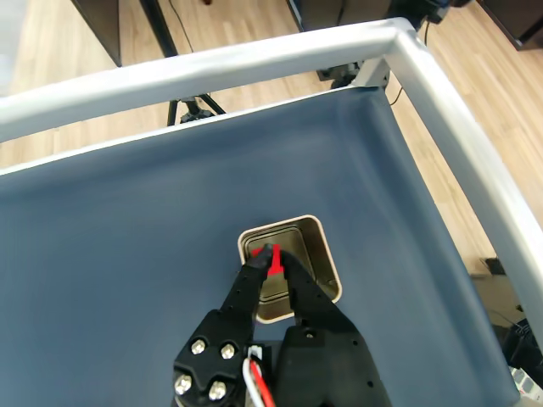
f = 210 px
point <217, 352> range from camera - 3.0 in
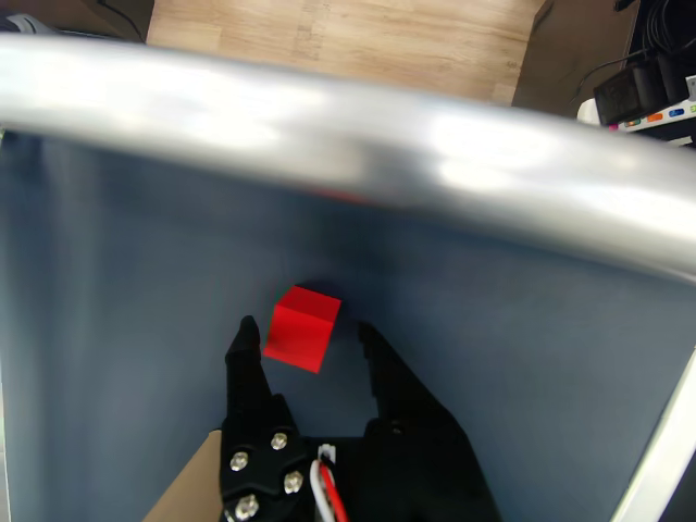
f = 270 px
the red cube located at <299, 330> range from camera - 5.0 in
